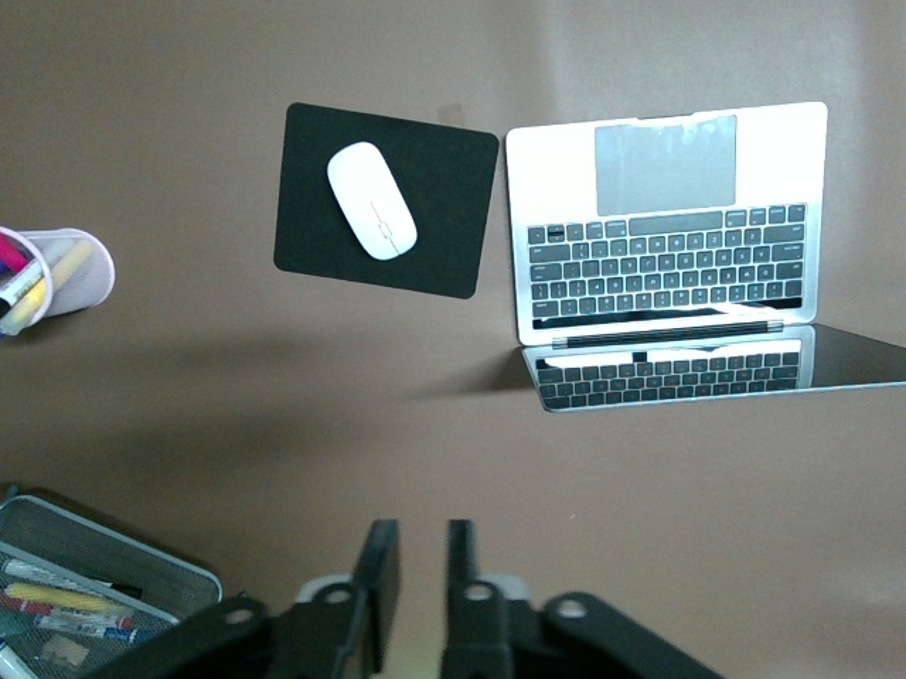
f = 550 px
To swap the laptop at [667, 214] and the pink marker cup at [85, 276], which way should someone at the camera slide the laptop at [667, 214], left or right?
Answer:
Left
After rotating the image 360 degrees, does the laptop at [667, 214] appear to the left of the white mouse at [370, 200]?
Answer:
No
Which side should I shove the pink marker cup at [85, 276] from, left or right, so it slides out of the frame across the more distant side edge?
Answer:
Left
